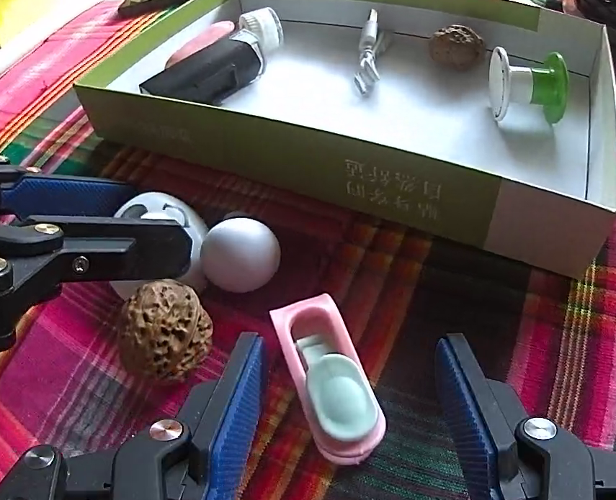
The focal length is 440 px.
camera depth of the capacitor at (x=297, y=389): no capacitor in view
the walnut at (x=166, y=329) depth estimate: 5 inches
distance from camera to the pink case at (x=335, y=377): 4 inches
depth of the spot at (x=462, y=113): 8 inches
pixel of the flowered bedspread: no flowered bedspread visible
